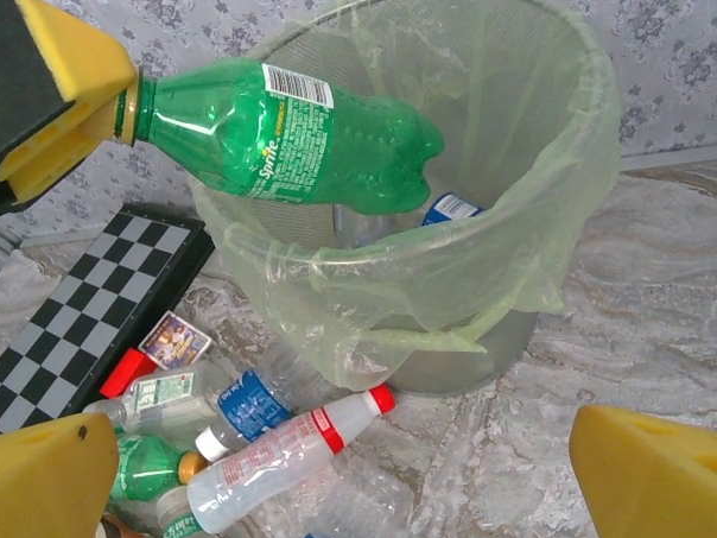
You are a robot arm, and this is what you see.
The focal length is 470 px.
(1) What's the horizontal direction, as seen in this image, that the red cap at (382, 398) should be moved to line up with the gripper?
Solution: Left
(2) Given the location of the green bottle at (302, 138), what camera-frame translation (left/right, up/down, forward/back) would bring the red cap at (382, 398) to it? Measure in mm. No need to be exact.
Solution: 57 mm to the left, 184 mm up, 254 mm back
